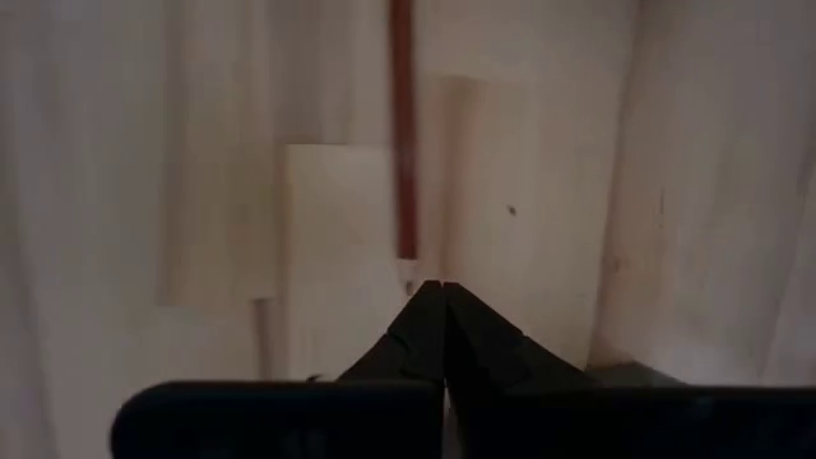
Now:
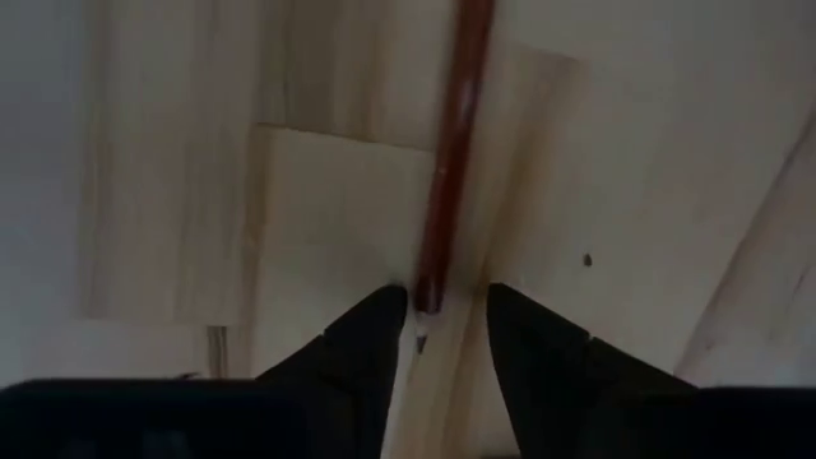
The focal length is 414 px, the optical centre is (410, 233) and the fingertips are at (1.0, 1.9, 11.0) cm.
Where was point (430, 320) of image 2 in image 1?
[412, 266]
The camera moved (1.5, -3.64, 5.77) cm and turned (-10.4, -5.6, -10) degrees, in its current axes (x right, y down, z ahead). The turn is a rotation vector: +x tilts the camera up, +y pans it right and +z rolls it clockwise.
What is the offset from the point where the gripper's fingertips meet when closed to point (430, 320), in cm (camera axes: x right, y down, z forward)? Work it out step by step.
Match in image 1: (412, 266)
Lens distortion: small
Without the rotation = (412, 266) rotated by (10.4, 5.6, 10) degrees = (453, 194)
Parallax in y = 194 - 320 = -126 px
Pixels from centre = 194 - 233 = -39 px
Depth = (focal length * move down - pixels from centre * move ahead) / parallax = (414 * (-3.64) - (-39) * 5.77) / (-126) = (-1506.96 - (-225.03)) / (-126) = -1281.93 / (-126) = 10.2 cm
Right of the camera = (x - centre x) * depth / focal length = (430 - 410) * 10.2 / 414 = 0.5 cm
Down from the camera = (y - centre y) * depth / focal length = (320 - 233) * 10.2 / 414 = 2.1 cm
From the fingertips = (right, down, depth) - fingertips = (0.5, 2.1, 10.2) - (1.0, 1.9, 11.0) = (-0.5, 0.2, -0.8) cm
Between the fingers? yes
